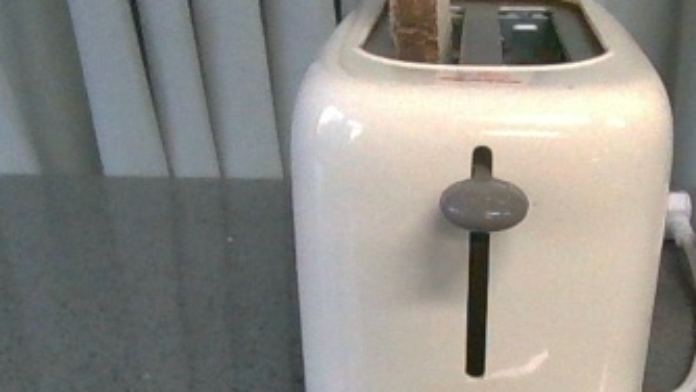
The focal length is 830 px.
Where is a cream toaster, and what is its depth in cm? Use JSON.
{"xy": [480, 192], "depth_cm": 22.9}
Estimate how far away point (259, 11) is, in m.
0.594
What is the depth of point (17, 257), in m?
0.526
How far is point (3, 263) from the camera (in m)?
0.517
